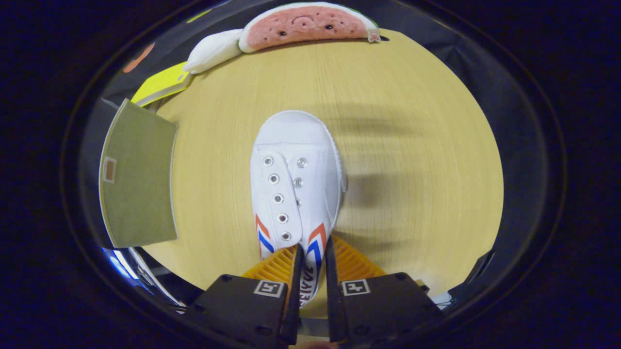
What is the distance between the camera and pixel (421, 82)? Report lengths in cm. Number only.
13.2
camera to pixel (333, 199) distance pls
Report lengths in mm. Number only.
120
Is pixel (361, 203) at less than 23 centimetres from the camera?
Yes
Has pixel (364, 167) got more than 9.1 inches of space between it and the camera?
No
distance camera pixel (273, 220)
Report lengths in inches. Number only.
4.6
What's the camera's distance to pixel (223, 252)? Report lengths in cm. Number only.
14.3
